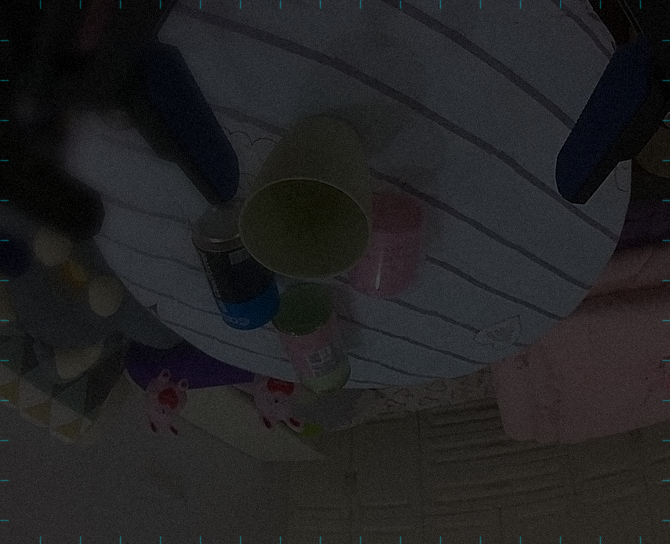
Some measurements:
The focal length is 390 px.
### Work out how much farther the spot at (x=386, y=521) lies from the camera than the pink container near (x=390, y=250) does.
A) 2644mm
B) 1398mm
B)

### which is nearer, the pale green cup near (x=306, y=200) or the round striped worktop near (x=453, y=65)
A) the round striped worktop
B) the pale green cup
A)

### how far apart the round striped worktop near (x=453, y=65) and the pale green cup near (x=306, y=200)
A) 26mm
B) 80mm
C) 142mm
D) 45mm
C)

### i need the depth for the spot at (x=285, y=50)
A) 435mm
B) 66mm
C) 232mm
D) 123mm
C)

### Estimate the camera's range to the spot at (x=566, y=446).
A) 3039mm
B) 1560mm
B)

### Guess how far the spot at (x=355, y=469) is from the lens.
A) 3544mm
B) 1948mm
B)

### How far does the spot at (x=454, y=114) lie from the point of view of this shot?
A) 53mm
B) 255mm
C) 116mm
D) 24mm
B)

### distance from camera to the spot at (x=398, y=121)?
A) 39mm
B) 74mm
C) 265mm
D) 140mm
C)

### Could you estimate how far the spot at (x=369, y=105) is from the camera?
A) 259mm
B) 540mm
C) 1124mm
A)

